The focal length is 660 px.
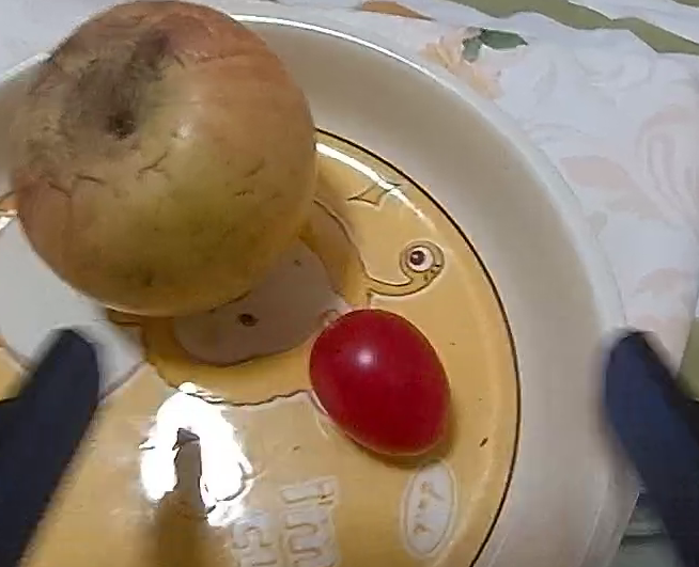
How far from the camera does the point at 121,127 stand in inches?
4.75

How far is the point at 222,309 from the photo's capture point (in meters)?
0.17

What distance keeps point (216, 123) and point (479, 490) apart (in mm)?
101

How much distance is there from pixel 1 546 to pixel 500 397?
0.12 metres

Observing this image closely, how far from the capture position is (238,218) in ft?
0.41

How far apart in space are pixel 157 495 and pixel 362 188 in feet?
0.33

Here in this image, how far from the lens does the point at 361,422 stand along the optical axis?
0.14 m

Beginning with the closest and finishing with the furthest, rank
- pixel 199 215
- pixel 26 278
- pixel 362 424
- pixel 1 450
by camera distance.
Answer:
pixel 1 450, pixel 199 215, pixel 362 424, pixel 26 278

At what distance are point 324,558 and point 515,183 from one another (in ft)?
0.33

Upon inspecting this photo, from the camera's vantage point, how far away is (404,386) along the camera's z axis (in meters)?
0.14

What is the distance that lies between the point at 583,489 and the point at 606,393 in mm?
27

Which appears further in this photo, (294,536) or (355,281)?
(355,281)

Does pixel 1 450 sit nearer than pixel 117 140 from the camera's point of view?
Yes

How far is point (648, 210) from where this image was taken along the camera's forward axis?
0.18 metres

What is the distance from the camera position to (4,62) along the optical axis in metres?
0.21

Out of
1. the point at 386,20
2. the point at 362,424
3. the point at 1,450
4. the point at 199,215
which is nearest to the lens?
the point at 1,450

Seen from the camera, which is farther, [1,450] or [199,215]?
[199,215]

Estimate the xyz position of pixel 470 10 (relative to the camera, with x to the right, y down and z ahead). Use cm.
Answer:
(9.3, -20.5, 46.1)

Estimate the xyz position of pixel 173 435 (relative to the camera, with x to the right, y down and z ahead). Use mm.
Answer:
(-42, 38, 155)

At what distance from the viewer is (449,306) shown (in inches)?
6.63

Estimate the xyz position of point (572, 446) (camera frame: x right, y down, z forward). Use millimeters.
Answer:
(48, 37, 134)

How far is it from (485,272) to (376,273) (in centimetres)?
2.9

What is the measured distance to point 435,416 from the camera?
0.459ft
